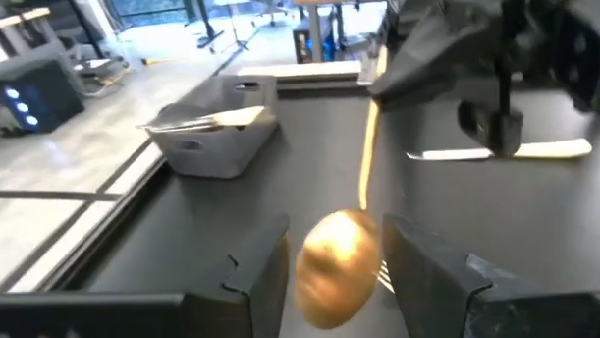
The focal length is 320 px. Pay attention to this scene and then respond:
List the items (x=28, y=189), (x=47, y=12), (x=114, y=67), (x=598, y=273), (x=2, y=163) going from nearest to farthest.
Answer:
(x=598, y=273)
(x=28, y=189)
(x=2, y=163)
(x=47, y=12)
(x=114, y=67)

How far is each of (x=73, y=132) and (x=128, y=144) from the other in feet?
2.490

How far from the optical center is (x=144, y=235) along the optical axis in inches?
15.69

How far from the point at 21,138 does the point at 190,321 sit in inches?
145.65

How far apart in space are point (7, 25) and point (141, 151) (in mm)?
1855

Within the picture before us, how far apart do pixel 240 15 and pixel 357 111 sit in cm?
425.4

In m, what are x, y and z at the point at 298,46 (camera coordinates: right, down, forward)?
(-0.013, -0.967, 2.526)

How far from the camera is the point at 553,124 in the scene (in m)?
0.450

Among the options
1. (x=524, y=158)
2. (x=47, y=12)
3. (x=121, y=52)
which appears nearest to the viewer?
(x=524, y=158)

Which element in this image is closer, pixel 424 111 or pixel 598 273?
pixel 598 273

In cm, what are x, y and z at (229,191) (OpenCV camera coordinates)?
(-9.8, 3.1, 44.3)

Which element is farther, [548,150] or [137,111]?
[137,111]

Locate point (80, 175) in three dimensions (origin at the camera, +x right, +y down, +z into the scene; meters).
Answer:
(-1.484, 0.043, 2.162)

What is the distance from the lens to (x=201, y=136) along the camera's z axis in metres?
0.427

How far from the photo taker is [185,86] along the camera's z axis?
3.190 m

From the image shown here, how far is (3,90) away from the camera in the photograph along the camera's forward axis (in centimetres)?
256.4

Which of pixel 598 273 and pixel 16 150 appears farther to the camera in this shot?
pixel 16 150

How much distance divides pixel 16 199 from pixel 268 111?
232.9cm

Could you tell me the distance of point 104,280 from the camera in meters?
0.351

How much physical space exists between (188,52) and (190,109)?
3852mm

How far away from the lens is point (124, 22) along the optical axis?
4518 mm

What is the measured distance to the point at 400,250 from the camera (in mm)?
87

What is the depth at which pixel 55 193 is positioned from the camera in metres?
2.032
